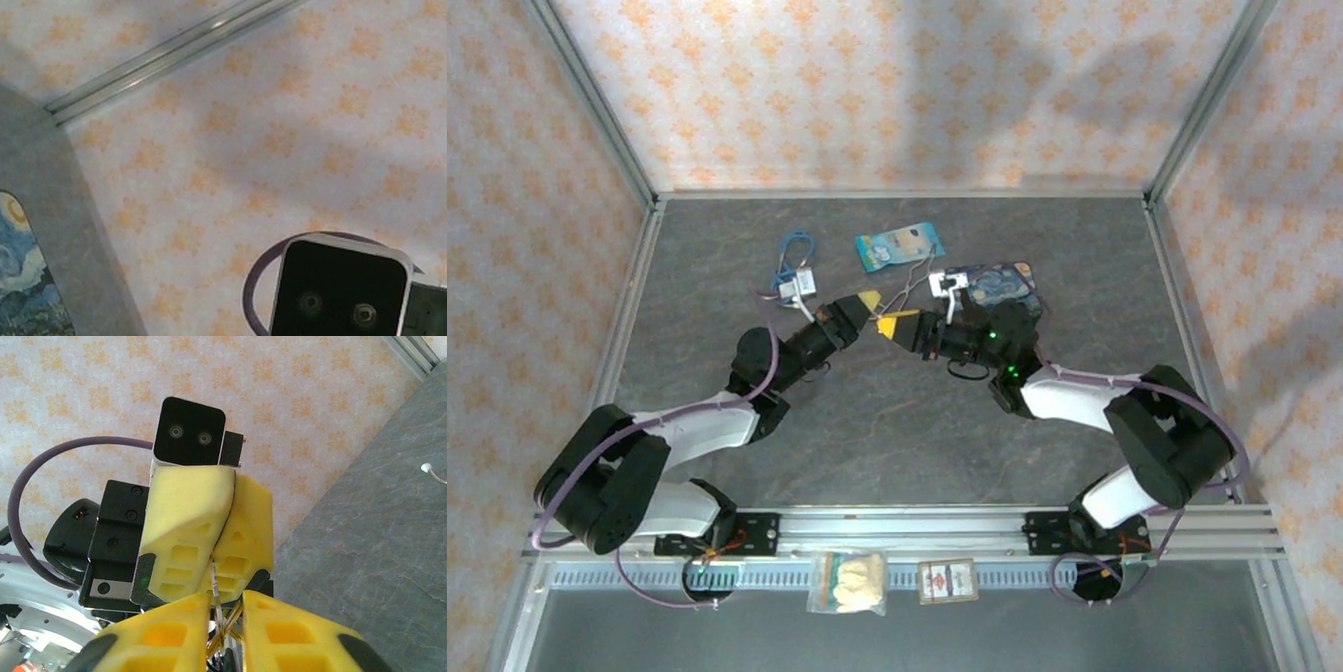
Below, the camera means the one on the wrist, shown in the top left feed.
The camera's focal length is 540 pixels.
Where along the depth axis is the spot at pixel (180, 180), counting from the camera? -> 32.3 inches
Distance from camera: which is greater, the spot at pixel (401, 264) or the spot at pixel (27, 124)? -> the spot at pixel (27, 124)
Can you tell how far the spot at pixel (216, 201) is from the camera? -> 31.4 inches
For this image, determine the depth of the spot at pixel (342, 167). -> 30.0 inches
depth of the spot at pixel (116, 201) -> 33.1 inches
